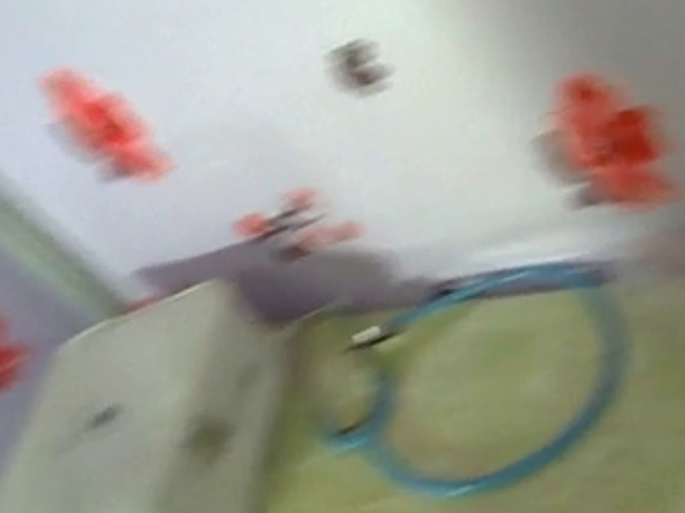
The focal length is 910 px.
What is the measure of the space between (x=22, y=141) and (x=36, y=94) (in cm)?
7.9

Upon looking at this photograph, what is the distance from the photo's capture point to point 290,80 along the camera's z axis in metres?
0.661

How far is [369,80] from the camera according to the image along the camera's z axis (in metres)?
0.629

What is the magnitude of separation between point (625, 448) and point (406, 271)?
0.280 meters

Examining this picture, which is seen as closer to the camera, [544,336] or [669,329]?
[669,329]

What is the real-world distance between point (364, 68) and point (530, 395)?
10.01 inches

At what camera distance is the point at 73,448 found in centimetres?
76.7

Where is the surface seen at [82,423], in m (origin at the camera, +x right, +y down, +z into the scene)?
(-0.214, 0.140, 0.788)

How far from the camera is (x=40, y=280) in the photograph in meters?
0.976

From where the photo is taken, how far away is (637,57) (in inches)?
20.67

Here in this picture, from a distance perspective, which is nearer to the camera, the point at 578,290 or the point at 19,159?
the point at 578,290

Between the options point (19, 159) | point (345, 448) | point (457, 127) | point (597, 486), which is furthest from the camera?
point (19, 159)

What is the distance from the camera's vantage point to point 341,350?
798mm

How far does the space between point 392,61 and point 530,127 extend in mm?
101

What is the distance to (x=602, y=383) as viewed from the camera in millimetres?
603

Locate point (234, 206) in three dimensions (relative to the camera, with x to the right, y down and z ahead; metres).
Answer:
(-0.090, -0.042, 0.807)

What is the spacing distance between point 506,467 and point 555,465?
37mm

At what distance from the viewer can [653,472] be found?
534 mm

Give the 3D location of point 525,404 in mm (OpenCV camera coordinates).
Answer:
(130, 105, 632)

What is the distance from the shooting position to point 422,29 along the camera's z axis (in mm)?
577

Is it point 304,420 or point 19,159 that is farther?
point 19,159

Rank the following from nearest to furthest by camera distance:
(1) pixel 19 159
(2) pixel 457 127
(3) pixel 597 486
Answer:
(3) pixel 597 486, (2) pixel 457 127, (1) pixel 19 159

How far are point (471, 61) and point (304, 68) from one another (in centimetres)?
12.5
